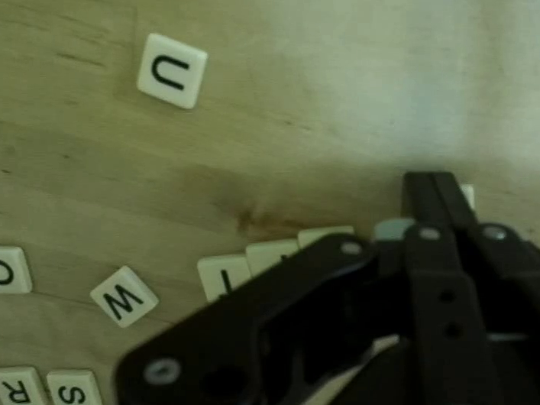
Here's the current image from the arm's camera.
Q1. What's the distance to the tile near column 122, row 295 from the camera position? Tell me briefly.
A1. About 20.3cm.

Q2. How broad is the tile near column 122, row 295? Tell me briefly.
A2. Best guess: 1.9cm.

